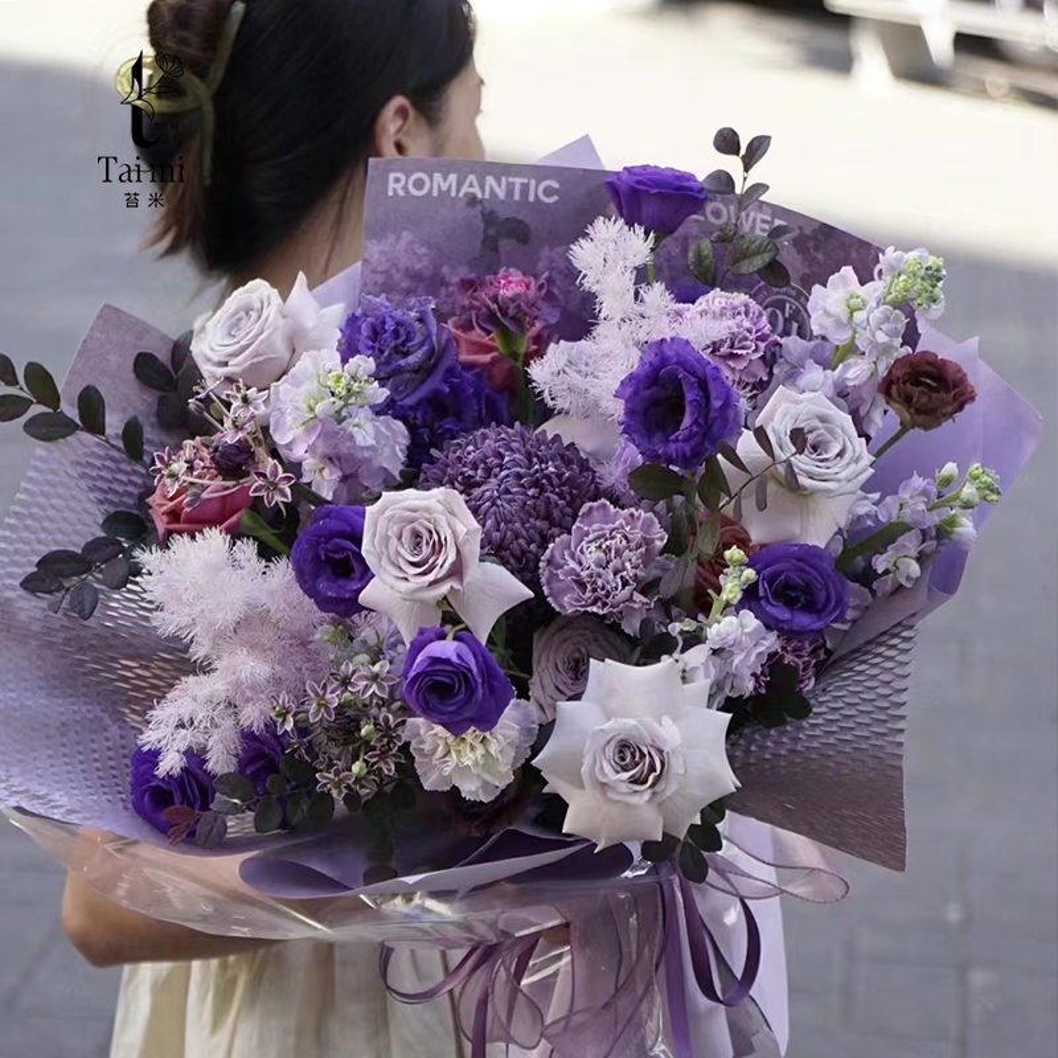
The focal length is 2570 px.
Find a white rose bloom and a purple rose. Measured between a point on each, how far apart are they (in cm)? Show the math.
White rose bloom: pixel (636, 754), depth ≈ 142.7 cm
Purple rose: pixel (679, 406), depth ≈ 147.4 cm
Gap across the image ≈ 19.7 cm
Depth gap = 147.4 − 142.7 = 4.7 cm
Total distance = √(gap across the image² + depth gap²) = √(19.7² + 4.7²) = 20.3 cm
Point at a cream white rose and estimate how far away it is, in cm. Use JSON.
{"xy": [433, 564], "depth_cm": 142.2}
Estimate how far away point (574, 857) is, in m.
1.547
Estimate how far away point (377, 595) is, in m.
1.445
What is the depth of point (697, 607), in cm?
150.2
